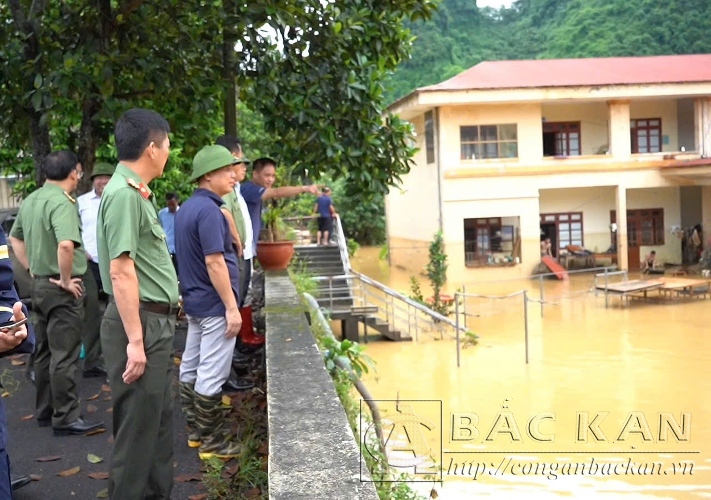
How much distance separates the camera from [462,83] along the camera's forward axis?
93.6ft

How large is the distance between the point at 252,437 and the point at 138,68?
3716 mm

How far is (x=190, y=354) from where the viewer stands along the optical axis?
467 centimetres

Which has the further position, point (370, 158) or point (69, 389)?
point (370, 158)

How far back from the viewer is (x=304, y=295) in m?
8.16

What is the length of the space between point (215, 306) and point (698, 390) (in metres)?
13.0

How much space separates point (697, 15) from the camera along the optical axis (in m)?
47.0

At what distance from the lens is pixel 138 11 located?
7.02m

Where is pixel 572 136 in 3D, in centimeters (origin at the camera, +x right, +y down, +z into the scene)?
(824, -428, 3061)

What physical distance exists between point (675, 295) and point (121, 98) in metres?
22.5

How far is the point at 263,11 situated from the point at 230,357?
302 cm

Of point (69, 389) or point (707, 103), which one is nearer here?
point (69, 389)

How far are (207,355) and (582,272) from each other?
87.6ft

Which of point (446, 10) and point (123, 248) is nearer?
point (123, 248)

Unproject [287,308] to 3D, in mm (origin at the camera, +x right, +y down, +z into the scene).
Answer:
(-523, 450, 6211)

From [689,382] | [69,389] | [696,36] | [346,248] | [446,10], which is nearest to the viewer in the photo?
[69,389]

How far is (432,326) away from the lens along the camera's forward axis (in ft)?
70.5

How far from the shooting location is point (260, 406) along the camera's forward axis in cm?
513

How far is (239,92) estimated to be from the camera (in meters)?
8.38

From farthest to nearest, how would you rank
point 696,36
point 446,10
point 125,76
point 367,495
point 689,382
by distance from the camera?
point 446,10, point 696,36, point 689,382, point 125,76, point 367,495

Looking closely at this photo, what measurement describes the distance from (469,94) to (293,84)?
21.4 meters

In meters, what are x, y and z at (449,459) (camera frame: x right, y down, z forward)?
(1.19, 2.65, 10.22)

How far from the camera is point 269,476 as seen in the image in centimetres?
272
